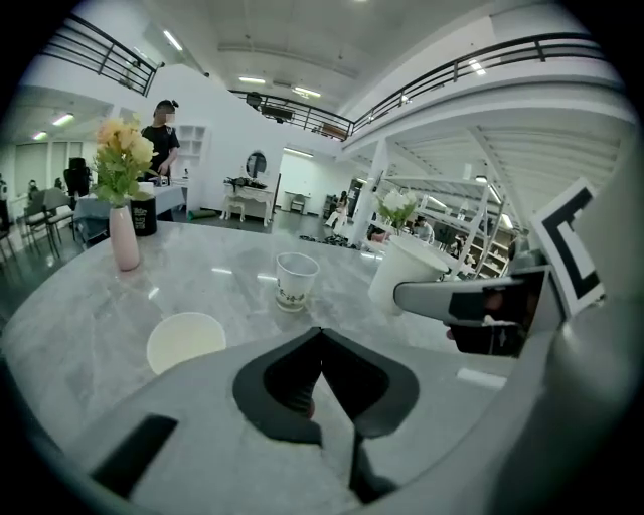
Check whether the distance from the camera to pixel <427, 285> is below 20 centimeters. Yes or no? Yes
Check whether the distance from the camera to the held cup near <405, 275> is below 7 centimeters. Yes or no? No
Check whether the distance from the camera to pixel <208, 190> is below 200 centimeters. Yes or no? No
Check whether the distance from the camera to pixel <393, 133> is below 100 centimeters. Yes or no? No
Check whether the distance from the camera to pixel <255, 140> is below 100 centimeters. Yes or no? No
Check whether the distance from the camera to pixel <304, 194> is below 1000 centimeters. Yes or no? Yes
